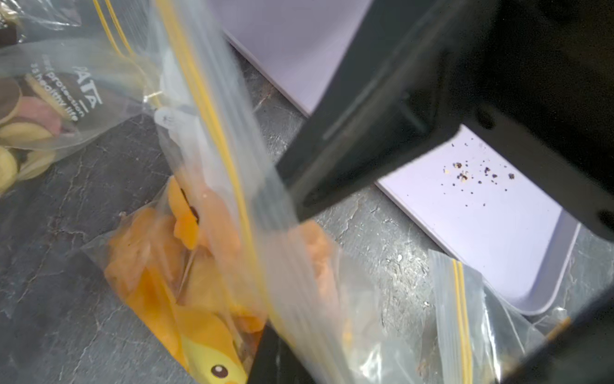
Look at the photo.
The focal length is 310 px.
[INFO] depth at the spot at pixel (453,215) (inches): 9.9
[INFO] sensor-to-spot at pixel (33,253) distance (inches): 6.5
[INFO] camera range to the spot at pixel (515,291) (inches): 10.2
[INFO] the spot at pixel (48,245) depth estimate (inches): 6.6
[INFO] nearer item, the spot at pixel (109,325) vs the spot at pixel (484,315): spot at pixel (109,325)
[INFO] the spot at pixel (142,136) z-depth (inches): 7.5
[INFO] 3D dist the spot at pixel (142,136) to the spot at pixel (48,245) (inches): 3.0
